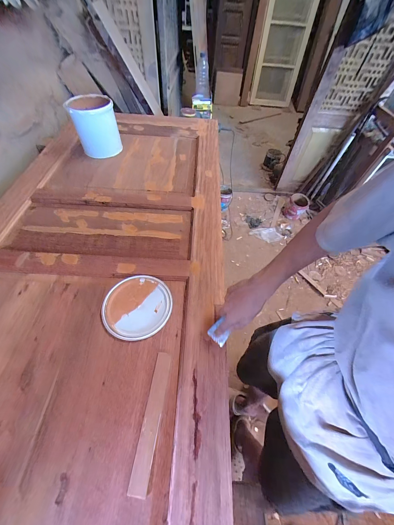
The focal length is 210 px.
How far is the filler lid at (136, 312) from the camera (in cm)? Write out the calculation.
Endpoints: (101, 309), (172, 309)
Real size ≈ 18.8 cm
Apparent size = 172 - 101 = 71 px
Distance = focal length × real size / apparent size = 210 × 18.8 / 71 = 55.6 cm
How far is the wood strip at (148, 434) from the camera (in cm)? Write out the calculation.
Endpoints: (165, 352), (136, 498)
Real size ≈ 29.9 cm
Apparent size = √((165 - 136)² + (498 - 352)²) = 149 px
Distance = focal length × real size / apparent size = 210 × 29.9 / 149 = 42.1 cm
